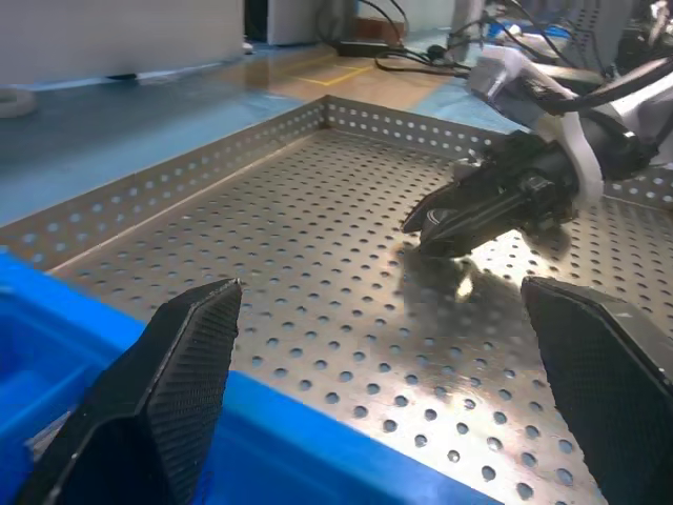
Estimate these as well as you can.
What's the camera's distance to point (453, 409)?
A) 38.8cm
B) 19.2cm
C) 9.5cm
B)
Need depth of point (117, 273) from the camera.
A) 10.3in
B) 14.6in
A)
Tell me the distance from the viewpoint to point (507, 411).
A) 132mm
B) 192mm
B)
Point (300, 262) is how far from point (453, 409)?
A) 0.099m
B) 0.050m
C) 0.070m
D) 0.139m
D)
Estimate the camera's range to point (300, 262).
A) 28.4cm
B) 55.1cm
A)
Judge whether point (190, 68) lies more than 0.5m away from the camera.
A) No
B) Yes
B)
